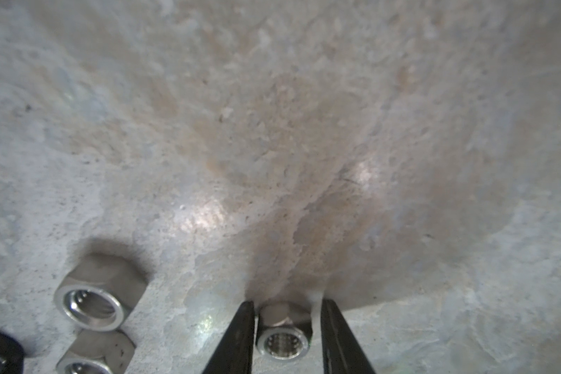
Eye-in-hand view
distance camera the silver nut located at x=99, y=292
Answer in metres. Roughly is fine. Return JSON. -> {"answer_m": 0.08}
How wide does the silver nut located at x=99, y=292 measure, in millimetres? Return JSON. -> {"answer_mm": 23}
